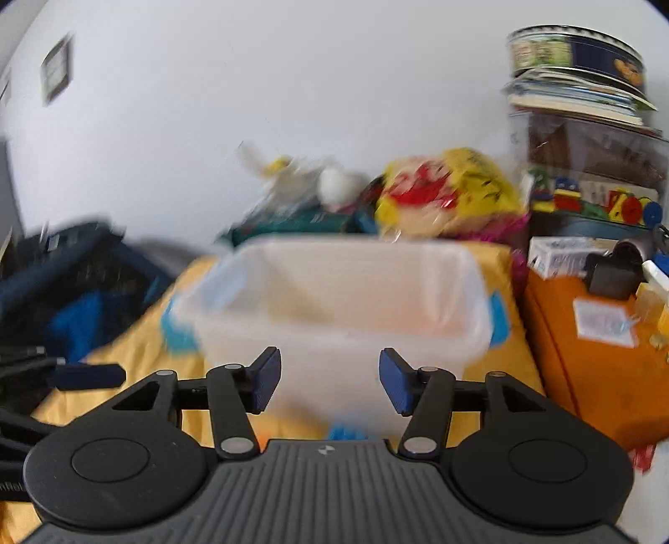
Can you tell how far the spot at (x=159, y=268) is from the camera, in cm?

76.4 cm

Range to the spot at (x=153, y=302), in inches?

32.6 in

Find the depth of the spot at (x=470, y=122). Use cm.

55.9 cm

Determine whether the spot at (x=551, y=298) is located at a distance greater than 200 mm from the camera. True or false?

true

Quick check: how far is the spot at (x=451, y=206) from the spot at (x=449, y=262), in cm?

16.0 cm

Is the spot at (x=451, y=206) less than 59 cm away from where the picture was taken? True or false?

true

